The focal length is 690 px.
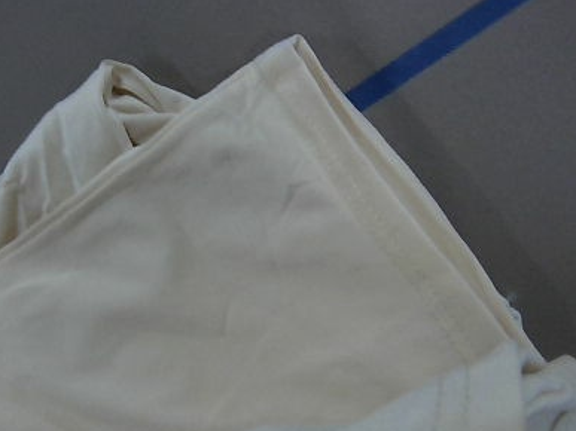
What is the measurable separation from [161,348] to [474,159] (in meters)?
0.146

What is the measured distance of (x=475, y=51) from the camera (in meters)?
0.264

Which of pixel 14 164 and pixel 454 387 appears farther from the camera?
pixel 14 164

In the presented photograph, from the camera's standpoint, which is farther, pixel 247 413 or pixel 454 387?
pixel 247 413

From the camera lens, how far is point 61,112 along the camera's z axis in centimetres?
27.3

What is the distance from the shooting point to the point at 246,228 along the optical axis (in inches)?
10.77

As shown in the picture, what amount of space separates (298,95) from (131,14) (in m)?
0.078

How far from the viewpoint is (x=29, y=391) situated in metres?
0.293

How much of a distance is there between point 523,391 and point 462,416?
0.095ft

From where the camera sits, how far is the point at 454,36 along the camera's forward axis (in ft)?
0.866

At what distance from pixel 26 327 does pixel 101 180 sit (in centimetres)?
7.1

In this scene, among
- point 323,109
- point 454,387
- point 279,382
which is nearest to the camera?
point 454,387

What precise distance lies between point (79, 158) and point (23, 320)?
73 mm

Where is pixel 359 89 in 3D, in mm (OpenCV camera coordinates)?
(28, -50, 270)

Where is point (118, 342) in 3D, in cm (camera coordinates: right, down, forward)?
(-7.0, 5.2, 28.6)

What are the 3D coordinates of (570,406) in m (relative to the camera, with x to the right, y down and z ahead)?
(0.089, 0.060, 0.227)

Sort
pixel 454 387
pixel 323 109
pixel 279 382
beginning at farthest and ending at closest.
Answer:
pixel 279 382 > pixel 323 109 > pixel 454 387

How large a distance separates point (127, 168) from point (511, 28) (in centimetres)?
15.9

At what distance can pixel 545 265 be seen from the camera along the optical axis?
0.275 m

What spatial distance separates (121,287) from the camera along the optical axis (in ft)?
0.927

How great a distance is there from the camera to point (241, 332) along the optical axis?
281mm

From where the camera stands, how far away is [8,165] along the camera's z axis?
0.278 metres
